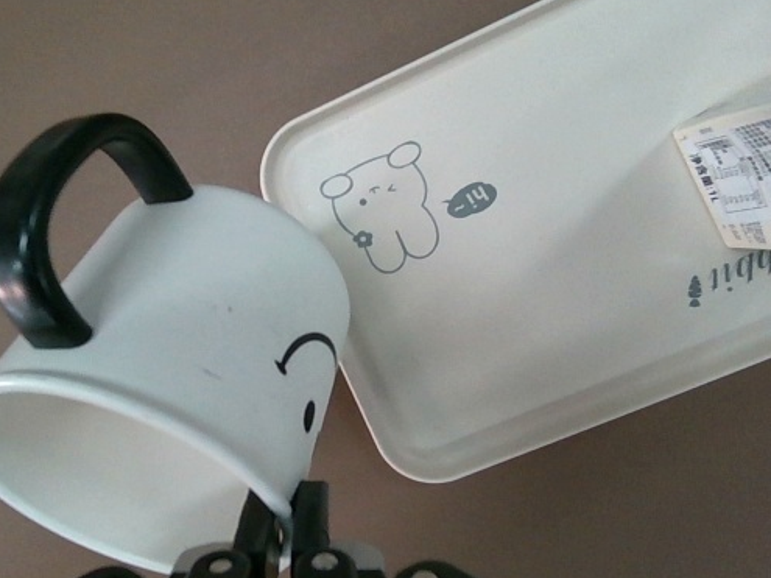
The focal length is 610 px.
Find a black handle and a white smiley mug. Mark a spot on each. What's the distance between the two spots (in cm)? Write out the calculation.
Black handle: at (16, 259), depth ≈ 11.4 cm
White smiley mug: at (161, 387), depth ≈ 12.1 cm
Gap in the image plane ≈ 3.6 cm
Depth gap = 12.1 − 11.4 = 0.7 cm
Total distance = √(gap in the image plane² + depth gap²) = √(3.6² + 0.7²) = 3.7 cm
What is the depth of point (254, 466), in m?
0.13
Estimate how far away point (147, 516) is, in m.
0.18
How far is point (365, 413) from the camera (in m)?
0.35
